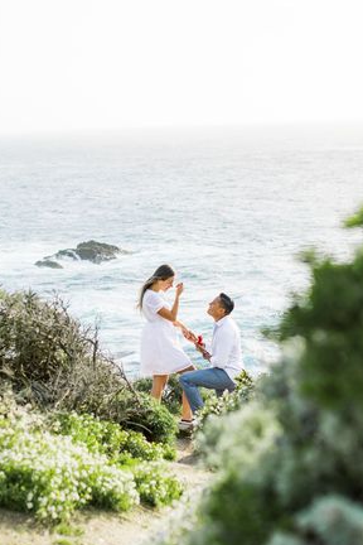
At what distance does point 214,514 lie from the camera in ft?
15.0

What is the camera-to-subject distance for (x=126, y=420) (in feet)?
40.3

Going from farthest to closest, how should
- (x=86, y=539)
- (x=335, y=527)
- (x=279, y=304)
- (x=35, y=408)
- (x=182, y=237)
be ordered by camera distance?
(x=182, y=237), (x=279, y=304), (x=35, y=408), (x=86, y=539), (x=335, y=527)

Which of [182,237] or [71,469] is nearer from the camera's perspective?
[71,469]

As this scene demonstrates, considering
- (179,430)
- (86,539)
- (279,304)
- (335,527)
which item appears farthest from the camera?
(279,304)

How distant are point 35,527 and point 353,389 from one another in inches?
214

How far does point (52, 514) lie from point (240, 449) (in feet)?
14.0

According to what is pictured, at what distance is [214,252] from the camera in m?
52.8

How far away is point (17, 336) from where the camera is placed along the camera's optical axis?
12847 mm

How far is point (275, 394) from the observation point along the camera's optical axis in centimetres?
493

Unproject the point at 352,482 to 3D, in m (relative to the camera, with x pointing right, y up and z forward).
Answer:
(0.83, -1.02, 4.15)

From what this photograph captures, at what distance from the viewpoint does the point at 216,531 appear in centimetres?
450

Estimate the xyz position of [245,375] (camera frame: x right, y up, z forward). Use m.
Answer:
(0.98, -1.59, 13.18)

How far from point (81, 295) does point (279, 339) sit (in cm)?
3485

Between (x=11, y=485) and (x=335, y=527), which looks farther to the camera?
(x=11, y=485)

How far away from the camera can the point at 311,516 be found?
12.5 ft

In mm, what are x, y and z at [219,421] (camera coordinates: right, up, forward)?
(257, -996, 5707)

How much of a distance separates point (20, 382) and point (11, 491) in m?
4.14

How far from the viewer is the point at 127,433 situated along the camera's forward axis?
11.6 meters

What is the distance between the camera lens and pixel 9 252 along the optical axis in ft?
177

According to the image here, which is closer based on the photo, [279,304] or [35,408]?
[35,408]

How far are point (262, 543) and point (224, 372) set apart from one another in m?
8.34

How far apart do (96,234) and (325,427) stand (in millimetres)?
60102
